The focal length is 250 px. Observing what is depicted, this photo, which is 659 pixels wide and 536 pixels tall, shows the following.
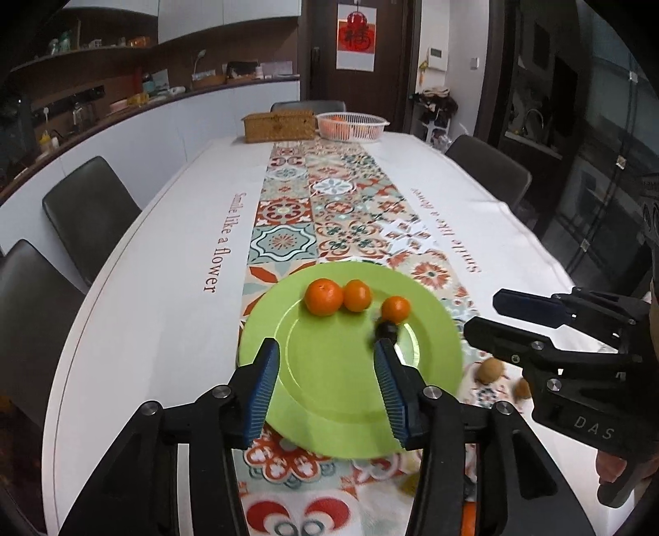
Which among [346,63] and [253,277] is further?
[346,63]

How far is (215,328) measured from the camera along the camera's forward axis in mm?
262

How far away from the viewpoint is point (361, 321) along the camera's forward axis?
26.6 centimetres

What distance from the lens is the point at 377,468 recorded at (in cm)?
16.5

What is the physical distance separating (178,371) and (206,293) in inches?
4.30

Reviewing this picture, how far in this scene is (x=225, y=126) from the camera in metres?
1.463

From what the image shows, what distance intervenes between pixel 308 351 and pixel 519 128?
295.6 cm

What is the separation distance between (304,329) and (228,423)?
189 mm

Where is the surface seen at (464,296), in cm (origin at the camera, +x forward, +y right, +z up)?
(30.1, 18.3, -2.2)

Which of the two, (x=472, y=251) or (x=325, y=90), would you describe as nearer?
(x=472, y=251)

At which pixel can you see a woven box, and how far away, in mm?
(278, 126), 754 mm

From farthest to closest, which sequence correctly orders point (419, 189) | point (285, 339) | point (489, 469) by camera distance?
point (419, 189)
point (285, 339)
point (489, 469)

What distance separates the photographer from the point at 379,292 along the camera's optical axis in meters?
0.288

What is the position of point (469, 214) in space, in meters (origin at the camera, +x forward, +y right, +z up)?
(0.463, 0.303, 0.139)

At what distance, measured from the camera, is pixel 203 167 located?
2.071 feet

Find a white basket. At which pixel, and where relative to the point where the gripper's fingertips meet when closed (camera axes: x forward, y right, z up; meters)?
(352, 124), offset (0.609, 0.089, 0.562)

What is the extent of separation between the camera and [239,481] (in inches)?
5.99

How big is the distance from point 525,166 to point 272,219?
236.4 centimetres

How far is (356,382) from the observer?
21.9 cm
